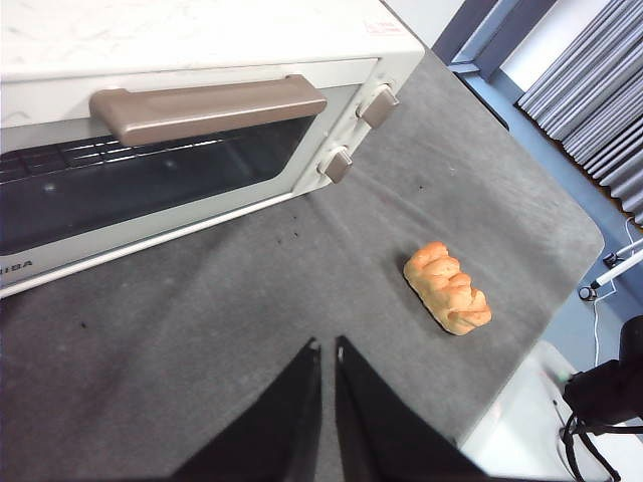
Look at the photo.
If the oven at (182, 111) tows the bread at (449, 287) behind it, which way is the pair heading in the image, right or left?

Left.

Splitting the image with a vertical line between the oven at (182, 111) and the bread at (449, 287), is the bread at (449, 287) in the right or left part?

Right.

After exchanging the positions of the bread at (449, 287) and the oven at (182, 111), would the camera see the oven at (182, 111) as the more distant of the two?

Yes.

